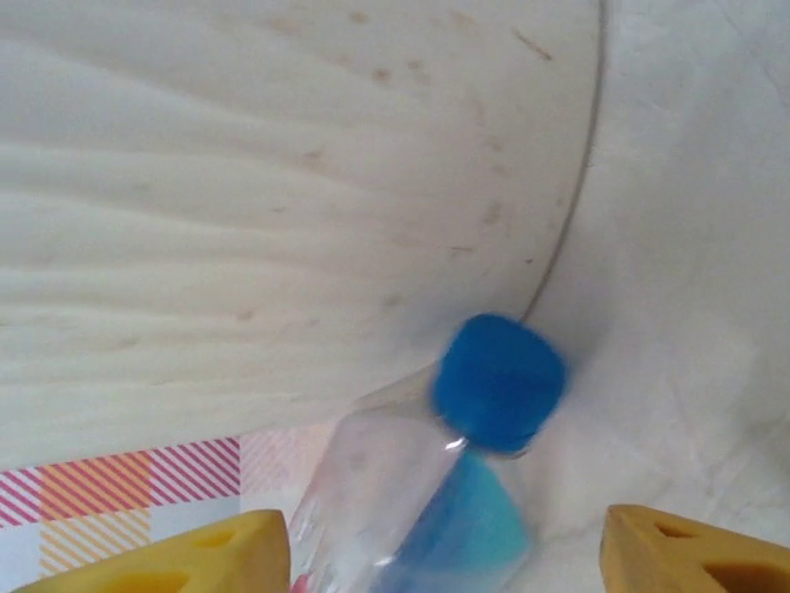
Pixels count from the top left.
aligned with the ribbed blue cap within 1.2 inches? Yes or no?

Yes

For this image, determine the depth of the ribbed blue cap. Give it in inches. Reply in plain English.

The distance between the lens and the ribbed blue cap is 4.9 inches.

